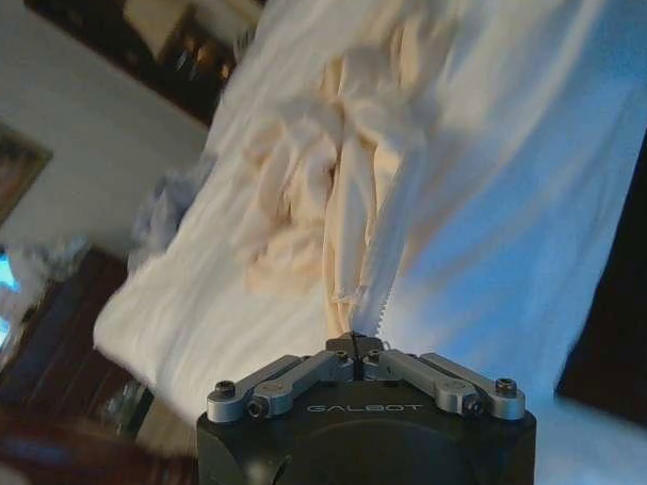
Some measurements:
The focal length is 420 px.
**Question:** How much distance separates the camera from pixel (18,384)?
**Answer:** 267 cm

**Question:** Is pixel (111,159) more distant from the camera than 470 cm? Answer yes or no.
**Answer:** no

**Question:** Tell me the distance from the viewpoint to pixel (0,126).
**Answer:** 325 cm

